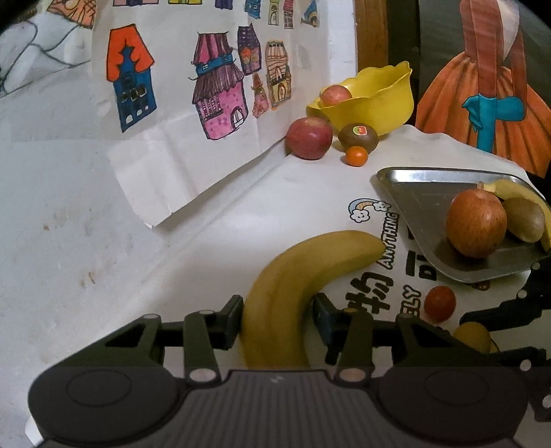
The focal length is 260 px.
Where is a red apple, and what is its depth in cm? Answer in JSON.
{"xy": [309, 138], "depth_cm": 34.2}
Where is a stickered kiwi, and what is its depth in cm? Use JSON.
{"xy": [359, 136], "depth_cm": 35.7}
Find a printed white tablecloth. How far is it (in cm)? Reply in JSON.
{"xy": [292, 193], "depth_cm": 29.3}
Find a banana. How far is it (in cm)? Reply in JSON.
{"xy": [300, 276], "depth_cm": 15.5}
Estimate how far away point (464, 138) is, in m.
0.646
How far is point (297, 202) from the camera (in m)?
0.278
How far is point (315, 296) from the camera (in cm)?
14.0
